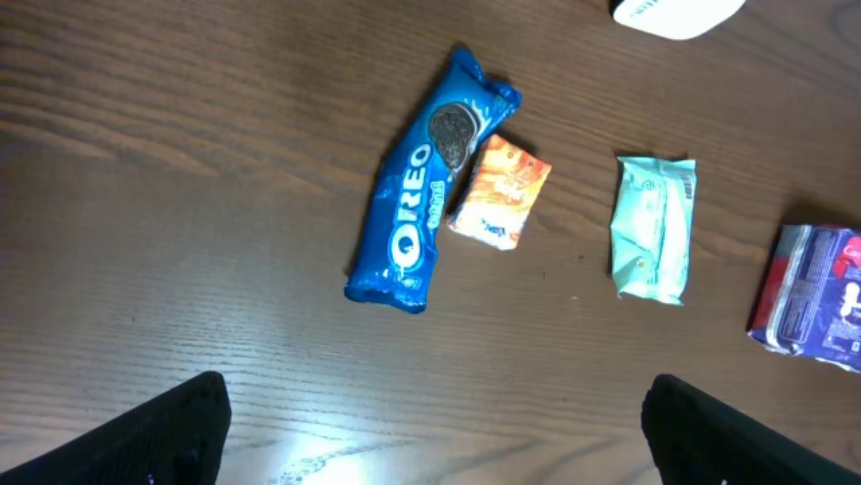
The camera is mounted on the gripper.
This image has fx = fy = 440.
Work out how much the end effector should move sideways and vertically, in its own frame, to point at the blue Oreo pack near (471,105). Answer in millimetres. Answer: 26 mm right and 25 mm up
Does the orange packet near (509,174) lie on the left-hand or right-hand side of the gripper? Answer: Right
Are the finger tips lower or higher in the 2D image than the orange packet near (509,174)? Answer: Lower
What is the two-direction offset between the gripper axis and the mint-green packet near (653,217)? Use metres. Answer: 0.181 m right and 0.067 m down
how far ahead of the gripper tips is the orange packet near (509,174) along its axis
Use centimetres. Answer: 23.3 cm
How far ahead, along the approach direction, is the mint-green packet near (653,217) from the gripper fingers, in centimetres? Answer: 26.2 cm
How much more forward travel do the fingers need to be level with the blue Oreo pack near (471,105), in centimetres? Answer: 24.3 cm
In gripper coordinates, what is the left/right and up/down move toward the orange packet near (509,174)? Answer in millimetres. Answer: 54 mm right and 21 mm down
